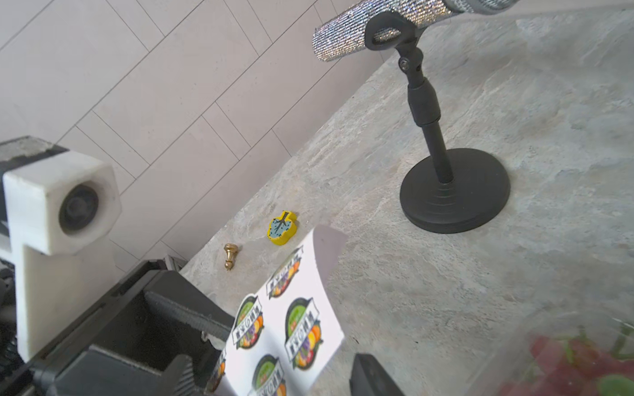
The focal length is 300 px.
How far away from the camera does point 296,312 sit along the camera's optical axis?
10.3cm

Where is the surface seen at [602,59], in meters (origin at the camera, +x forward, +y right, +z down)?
(0.413, 0.332, -0.153)

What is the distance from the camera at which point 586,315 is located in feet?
0.90

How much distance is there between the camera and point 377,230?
0.42m

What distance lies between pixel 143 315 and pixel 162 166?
479 millimetres

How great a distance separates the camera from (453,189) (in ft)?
1.24

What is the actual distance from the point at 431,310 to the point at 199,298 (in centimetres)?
25.0

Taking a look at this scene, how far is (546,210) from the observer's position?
0.34m

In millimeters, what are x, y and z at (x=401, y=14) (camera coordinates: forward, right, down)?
(233, 60, -125)

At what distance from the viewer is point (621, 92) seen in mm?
377

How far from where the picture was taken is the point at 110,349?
120 millimetres

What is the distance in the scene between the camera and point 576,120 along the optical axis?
0.38m

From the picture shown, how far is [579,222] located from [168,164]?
595mm

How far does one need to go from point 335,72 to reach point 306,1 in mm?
146

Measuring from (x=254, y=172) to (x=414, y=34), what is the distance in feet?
1.57

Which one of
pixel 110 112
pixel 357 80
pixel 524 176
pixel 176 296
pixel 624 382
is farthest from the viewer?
pixel 357 80

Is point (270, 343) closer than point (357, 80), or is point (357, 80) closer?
point (270, 343)

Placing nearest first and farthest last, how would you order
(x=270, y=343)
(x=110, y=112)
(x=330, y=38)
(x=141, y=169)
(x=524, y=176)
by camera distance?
(x=270, y=343) → (x=330, y=38) → (x=524, y=176) → (x=110, y=112) → (x=141, y=169)

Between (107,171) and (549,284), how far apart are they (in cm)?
35.2

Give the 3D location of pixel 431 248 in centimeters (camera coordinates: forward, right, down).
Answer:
(36.7, 12.6, 5.4)

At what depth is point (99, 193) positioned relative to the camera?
109 mm

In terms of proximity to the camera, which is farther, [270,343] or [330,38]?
[330,38]

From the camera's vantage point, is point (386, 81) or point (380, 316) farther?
point (386, 81)
